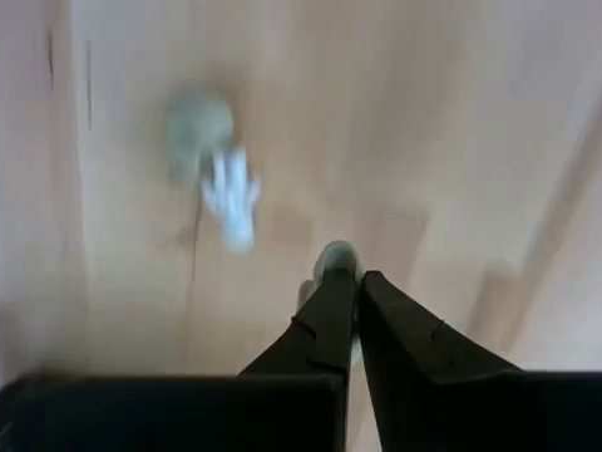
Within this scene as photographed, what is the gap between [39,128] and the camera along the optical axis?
0.495 feet

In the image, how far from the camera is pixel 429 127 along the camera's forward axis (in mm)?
142

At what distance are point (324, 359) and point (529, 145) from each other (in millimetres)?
122

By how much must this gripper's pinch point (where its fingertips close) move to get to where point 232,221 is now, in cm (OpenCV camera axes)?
(-4.1, -1.9, 4.1)

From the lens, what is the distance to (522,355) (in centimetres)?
18.1

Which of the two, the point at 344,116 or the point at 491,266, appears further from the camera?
the point at 491,266

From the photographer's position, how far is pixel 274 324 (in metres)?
0.181

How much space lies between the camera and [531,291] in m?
0.167

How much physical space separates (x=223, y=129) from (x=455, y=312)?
120 millimetres

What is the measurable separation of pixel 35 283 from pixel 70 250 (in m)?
0.025

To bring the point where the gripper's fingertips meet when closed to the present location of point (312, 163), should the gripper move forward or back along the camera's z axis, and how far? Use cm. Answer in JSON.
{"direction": "forward", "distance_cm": 4.2}

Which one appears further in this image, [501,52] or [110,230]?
[110,230]

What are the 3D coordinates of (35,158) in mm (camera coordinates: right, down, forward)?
(-98, -25, 156)

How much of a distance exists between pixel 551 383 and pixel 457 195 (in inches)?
4.91

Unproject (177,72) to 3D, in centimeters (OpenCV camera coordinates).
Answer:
(-4.1, -5.2, 14.0)

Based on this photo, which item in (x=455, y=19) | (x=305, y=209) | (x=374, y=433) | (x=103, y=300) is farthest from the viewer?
(x=374, y=433)

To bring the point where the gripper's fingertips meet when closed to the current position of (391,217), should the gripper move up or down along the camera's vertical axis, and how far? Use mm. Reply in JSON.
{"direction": "up", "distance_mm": 21}

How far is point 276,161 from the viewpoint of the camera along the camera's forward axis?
0.494ft

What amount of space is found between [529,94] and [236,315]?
5.62 inches

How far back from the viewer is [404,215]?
0.156 m

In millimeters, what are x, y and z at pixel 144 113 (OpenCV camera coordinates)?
(-55, -39, 146)

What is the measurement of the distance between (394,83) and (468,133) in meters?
0.032

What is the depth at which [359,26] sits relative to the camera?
0.130m

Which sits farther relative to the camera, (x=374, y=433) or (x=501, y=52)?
(x=374, y=433)

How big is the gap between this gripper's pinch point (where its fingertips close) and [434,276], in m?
0.070

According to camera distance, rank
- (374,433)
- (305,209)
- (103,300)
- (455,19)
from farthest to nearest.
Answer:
1. (374,433)
2. (103,300)
3. (305,209)
4. (455,19)

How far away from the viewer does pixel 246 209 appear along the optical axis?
14.8cm
